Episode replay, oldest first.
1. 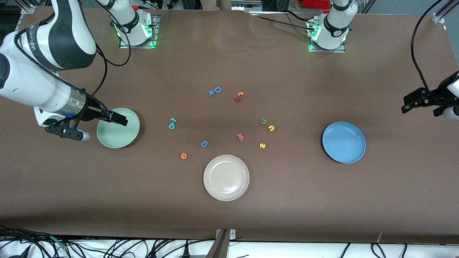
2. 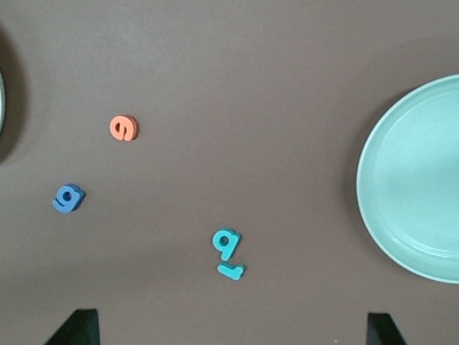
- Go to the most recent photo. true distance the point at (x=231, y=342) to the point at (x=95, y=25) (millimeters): 369
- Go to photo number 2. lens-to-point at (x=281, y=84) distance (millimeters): 431
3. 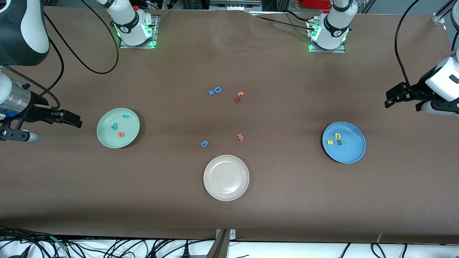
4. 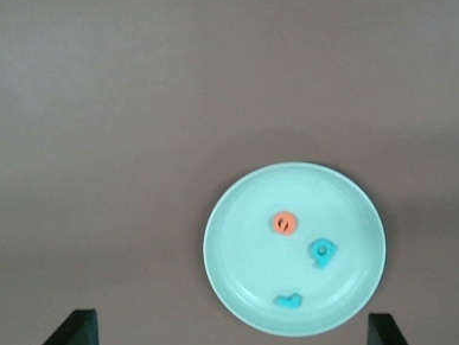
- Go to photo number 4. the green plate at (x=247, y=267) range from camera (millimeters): 529
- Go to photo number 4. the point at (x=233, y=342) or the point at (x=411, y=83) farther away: point at (x=233, y=342)
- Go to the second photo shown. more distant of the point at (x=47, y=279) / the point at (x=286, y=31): point at (x=47, y=279)
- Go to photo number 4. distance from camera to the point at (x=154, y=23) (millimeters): 492
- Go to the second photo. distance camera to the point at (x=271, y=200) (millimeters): 466
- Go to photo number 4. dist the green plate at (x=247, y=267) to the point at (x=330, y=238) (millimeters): 100
